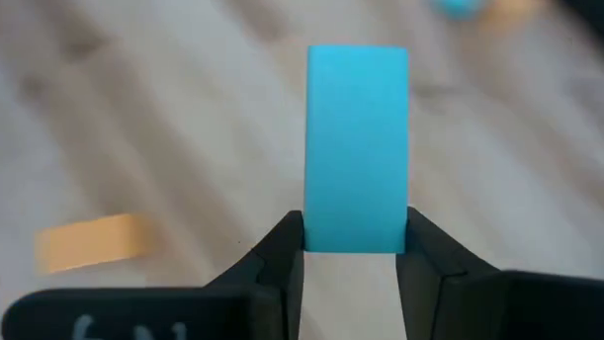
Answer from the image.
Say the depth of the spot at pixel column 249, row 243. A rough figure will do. 10 inches
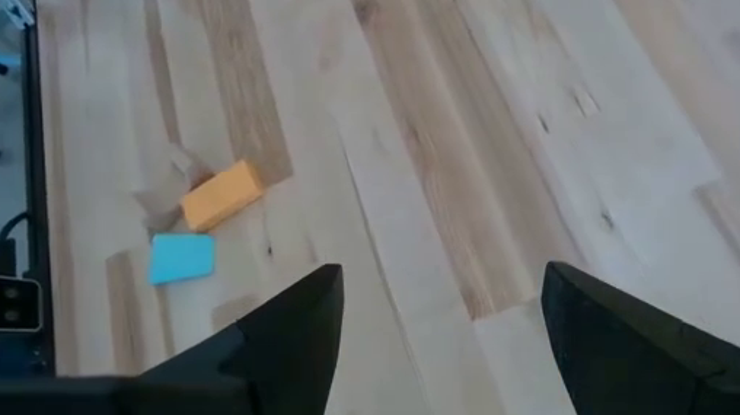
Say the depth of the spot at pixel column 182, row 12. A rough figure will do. 18 inches
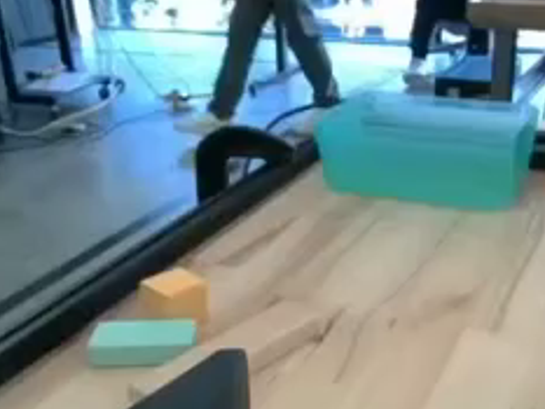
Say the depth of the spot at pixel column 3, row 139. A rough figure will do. 160 inches
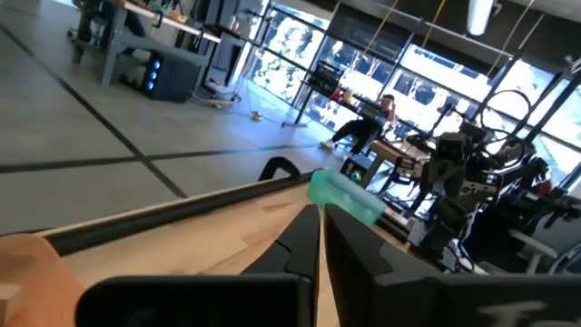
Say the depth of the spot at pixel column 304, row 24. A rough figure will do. 175 inches
